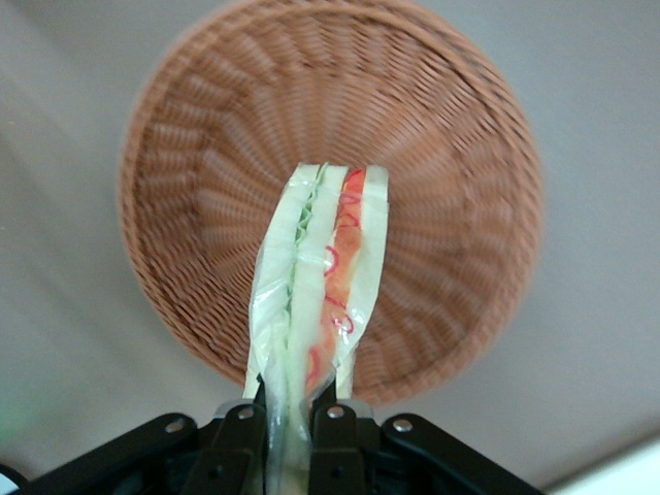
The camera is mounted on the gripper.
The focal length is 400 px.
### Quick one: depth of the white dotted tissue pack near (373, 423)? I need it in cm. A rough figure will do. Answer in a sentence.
There isn't a white dotted tissue pack in this view.

### Give me the range from the camera to the basket near (453, 156). I need it in cm. A rough figure will do. Tell me briefly.
Around 28 cm.

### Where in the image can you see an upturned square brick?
There isn't an upturned square brick in this view.

